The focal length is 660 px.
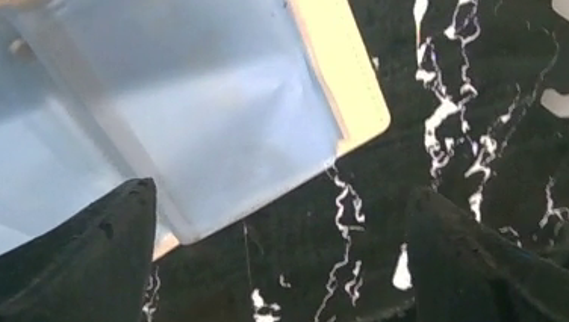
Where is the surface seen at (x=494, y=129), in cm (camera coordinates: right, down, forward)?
(8.1, -1.2, 25.1)

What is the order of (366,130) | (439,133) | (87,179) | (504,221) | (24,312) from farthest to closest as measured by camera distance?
(504,221), (439,133), (366,130), (87,179), (24,312)

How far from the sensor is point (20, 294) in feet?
0.279

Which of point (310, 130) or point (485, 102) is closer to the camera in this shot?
point (310, 130)

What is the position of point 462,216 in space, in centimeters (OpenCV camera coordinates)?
(3.3, 1.0, 12.3)

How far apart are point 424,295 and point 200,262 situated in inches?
4.69

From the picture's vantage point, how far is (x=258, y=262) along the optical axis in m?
0.249

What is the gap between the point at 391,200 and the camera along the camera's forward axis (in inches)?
10.02

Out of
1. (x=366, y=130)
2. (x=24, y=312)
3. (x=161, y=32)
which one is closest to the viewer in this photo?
(x=24, y=312)

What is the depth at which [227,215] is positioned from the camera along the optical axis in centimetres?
21.1

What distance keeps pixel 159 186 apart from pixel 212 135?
0.022 meters

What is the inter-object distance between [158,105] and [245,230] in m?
0.074

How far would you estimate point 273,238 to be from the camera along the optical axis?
0.244m

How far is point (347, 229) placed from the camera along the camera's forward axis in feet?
0.840

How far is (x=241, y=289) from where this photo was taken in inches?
10.08

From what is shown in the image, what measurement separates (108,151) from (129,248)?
5.8 centimetres

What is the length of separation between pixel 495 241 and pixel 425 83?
0.120m

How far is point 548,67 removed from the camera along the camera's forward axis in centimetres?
24.0

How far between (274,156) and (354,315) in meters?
0.122

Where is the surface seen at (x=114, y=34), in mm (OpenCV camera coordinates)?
(-42, -31, 158)

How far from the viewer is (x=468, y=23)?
0.695 ft

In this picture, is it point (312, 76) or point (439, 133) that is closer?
point (312, 76)

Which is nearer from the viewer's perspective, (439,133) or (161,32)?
(161,32)
